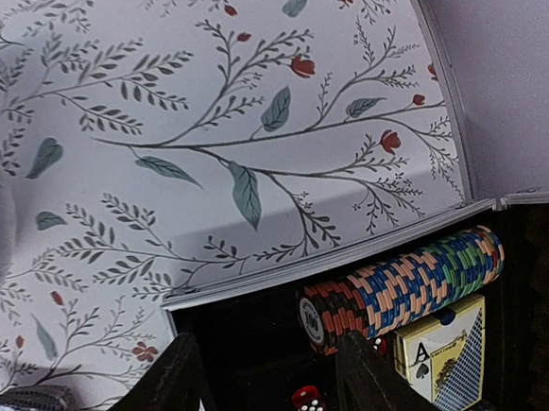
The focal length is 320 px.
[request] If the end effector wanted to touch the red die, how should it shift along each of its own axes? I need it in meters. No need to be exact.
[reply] Right 0.03 metres; down 0.10 metres; forward 0.03 metres
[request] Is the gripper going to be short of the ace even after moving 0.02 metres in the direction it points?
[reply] Yep
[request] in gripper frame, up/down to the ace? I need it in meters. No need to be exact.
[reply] Down 0.07 metres
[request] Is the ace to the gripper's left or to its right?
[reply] Right
